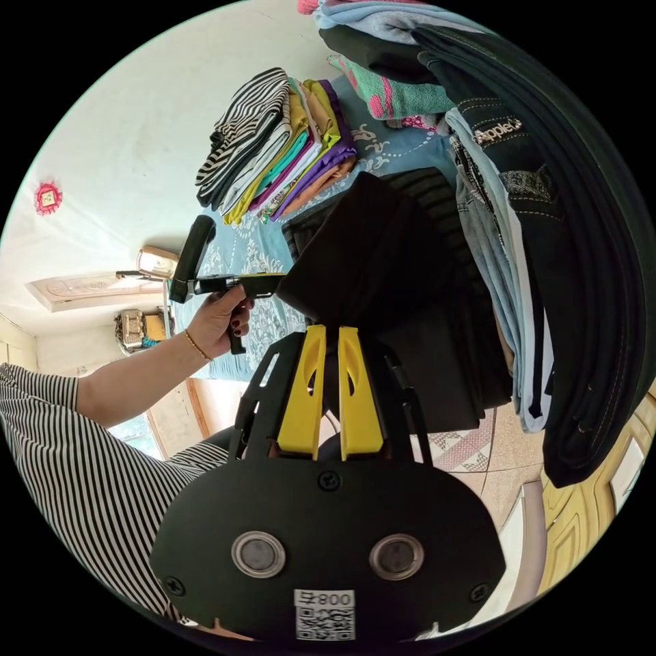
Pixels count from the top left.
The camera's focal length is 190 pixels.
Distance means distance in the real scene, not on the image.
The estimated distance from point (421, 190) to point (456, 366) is 11.9 in.
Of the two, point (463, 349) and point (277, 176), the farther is point (277, 176).
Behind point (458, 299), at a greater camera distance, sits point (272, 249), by 14.3 in.
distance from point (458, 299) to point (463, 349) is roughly 2.9 in
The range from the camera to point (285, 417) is 2.7 in.
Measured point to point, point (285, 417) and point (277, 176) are 21.5 in apart.
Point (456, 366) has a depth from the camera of 9.3 in.
